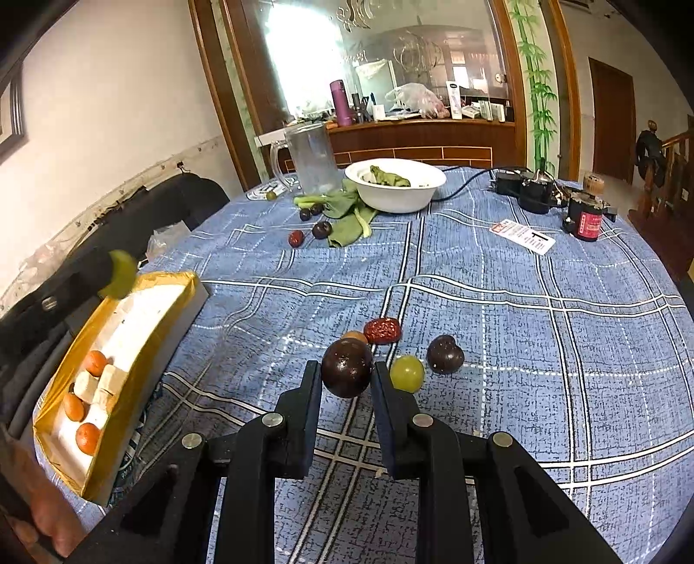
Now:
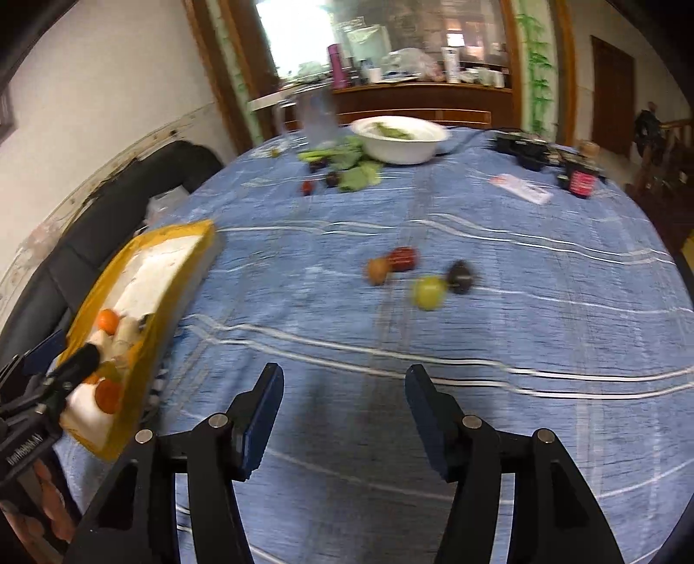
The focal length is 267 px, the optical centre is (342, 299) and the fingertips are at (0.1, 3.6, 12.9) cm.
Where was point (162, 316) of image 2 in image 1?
[141, 370]
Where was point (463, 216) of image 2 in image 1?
[455, 276]
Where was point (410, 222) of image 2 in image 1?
[396, 285]
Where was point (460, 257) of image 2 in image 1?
[448, 328]
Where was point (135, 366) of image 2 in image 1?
[112, 418]
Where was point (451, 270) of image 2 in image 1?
[436, 346]
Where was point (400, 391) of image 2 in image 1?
[361, 482]
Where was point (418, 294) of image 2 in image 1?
[396, 375]
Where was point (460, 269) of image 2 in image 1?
[444, 347]
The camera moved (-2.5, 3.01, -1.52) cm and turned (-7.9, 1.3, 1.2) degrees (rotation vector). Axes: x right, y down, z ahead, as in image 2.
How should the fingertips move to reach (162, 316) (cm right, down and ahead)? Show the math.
Match in image 1: (141, 370)
Lens distortion: too large to triangulate
Depth ≈ 20.7 cm
Right of the camera ≈ -16.8 cm
Down from the camera ≈ 1.6 cm
From the fingertips = (right, down, depth) − fingertips = (-16.8, 1.6, 20.7) − (0.1, 3.6, 12.9) = (-16.9, -2.0, 7.8) cm
Between the fingers? no
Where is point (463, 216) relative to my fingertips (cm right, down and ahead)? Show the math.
Match in image 1: (455, 276)
Lens distortion: too large to triangulate
Depth ≈ 25.6 cm
Right of the camera ≈ 12.9 cm
Down from the camera ≈ -8.9 cm
From the fingertips = (right, down, depth) − fingertips = (12.9, -8.9, 25.6) − (0.1, 3.6, 12.9) = (12.8, -12.5, 12.7) cm
Between the fingers? no
